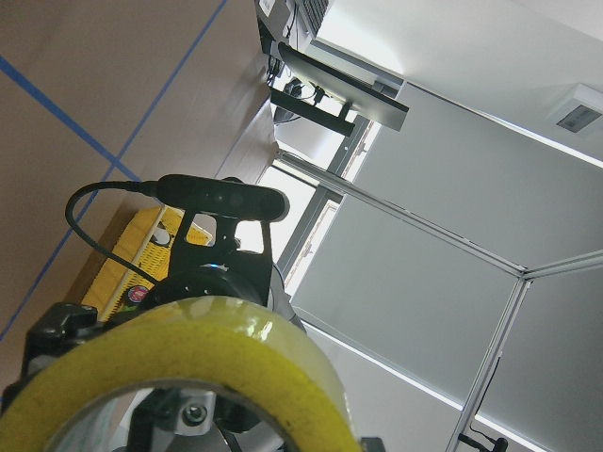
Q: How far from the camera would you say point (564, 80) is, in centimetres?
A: ~233.3 centimetres
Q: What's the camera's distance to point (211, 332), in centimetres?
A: ~11.9 centimetres
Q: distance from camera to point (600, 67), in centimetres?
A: ~214.6 centimetres
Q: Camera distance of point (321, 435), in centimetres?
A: ~11.6 centimetres
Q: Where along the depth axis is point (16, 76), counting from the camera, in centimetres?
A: ~42.6 centimetres
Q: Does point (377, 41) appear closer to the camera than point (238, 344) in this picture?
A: No
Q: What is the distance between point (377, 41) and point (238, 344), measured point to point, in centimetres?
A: ~294.2 centimetres
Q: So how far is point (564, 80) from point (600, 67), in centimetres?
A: ~19.9 centimetres
